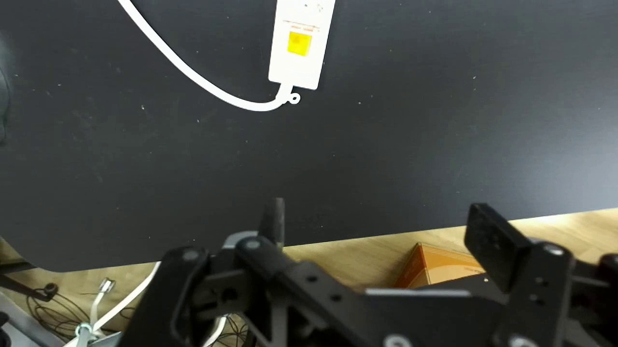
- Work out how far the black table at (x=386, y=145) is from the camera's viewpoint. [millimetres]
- The depth is 424 mm.
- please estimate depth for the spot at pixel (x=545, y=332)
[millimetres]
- The depth is 72 mm.
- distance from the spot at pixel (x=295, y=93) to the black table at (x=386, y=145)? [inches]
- ~4.9 in
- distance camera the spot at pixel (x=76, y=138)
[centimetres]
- 45.0 cm from the camera.
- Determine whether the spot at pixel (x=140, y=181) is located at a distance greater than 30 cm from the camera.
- Yes.
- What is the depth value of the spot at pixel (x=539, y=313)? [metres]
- 0.079 m or so.
